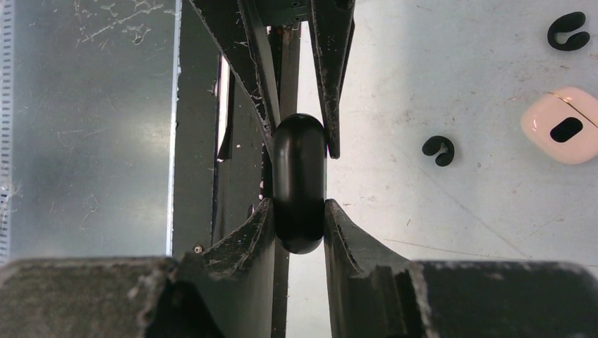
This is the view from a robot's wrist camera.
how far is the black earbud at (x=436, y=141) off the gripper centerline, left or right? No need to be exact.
114 mm to the right
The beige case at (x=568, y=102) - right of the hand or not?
yes
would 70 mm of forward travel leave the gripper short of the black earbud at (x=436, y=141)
yes
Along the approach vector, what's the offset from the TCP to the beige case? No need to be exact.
around 89 mm
